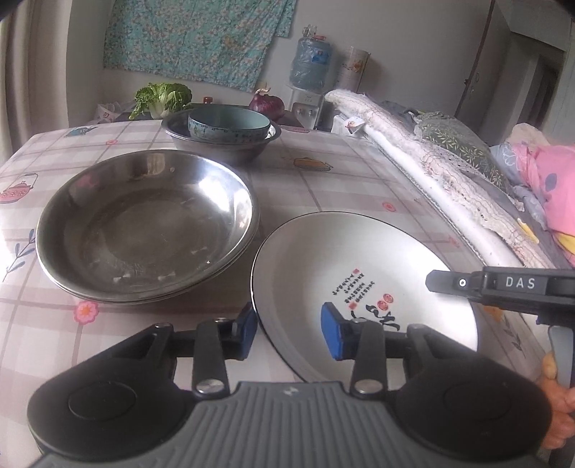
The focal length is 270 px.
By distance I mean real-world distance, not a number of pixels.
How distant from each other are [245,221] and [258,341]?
9.3cm

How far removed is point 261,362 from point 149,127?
1.474ft

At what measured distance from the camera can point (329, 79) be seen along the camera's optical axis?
1.755 m

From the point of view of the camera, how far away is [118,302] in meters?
0.126

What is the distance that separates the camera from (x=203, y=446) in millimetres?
40

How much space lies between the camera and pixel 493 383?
1.92 inches

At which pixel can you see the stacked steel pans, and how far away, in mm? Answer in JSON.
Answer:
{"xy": [147, 227], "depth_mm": 219}

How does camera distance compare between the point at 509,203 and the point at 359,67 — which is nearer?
the point at 509,203

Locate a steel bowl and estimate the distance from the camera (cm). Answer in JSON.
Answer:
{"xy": [219, 138], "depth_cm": 29.1}

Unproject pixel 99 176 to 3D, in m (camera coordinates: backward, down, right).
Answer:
(-0.212, -0.069, -0.190)

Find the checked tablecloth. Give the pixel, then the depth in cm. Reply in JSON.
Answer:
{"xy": [323, 187], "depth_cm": 34.5}

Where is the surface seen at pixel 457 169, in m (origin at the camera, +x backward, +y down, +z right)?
(-0.422, -0.143, 0.317)

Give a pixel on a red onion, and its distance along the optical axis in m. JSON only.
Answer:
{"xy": [266, 103], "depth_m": 0.603}

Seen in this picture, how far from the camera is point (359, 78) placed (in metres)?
1.725

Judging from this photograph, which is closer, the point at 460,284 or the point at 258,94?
the point at 460,284

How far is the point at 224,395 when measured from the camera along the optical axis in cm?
5.8

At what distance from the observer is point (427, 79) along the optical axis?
1807mm

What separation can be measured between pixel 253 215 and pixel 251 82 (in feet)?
6.429

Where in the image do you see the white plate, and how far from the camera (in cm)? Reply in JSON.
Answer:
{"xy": [359, 281], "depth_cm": 21.1}

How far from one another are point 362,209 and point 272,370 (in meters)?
0.233

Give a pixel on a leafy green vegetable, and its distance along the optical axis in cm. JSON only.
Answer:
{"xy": [163, 97], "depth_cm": 52.9}

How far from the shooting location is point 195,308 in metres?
0.175

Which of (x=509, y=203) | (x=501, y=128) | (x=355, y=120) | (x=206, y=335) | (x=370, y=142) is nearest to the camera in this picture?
(x=206, y=335)
